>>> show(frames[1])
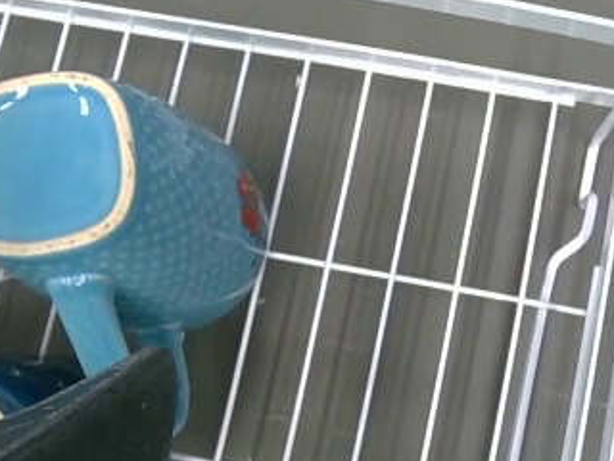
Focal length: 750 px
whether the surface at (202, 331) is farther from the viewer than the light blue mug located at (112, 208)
Yes.

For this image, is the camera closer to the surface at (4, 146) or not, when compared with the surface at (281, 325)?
Yes.

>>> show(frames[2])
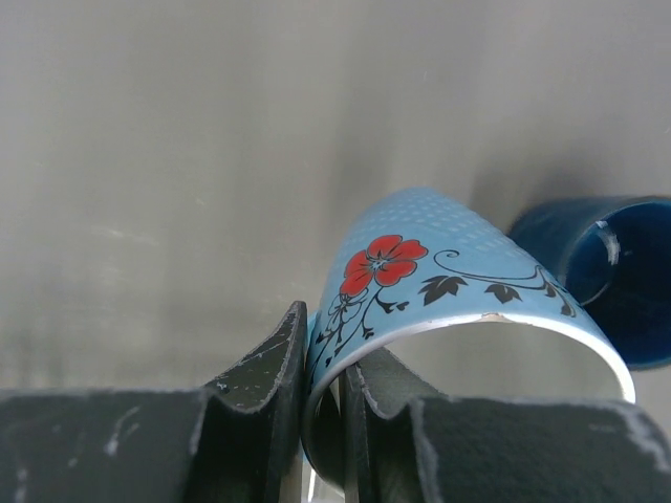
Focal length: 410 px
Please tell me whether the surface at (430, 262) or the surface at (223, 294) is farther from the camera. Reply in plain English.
The surface at (223, 294) is more distant.

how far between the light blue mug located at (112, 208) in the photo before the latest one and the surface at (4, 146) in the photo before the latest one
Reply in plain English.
Looks like 34 millimeters.

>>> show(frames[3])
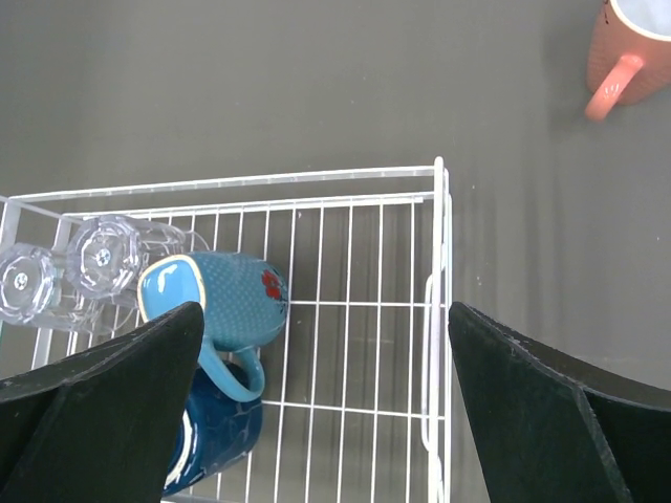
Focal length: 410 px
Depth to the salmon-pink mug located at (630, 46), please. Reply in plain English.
Estimated at 274 millimeters.

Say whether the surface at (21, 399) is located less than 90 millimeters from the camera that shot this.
Yes.

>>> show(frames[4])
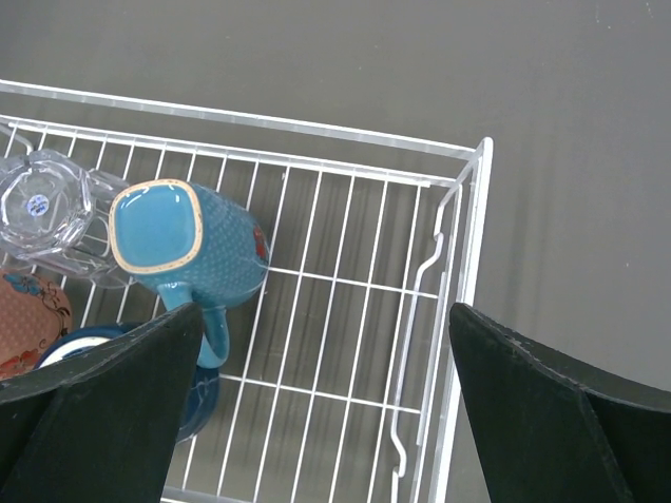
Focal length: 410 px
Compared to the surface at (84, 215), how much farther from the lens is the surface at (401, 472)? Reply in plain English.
By about 76 millimeters.

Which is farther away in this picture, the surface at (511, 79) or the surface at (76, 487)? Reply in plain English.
The surface at (511, 79), by depth.

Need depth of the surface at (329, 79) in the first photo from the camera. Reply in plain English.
Its depth is about 367 millimeters.

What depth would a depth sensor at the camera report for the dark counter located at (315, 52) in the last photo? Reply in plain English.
It's roughly 401 millimeters from the lens.

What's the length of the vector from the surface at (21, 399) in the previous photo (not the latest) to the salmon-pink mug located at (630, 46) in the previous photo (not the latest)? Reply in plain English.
It's about 364 millimeters.

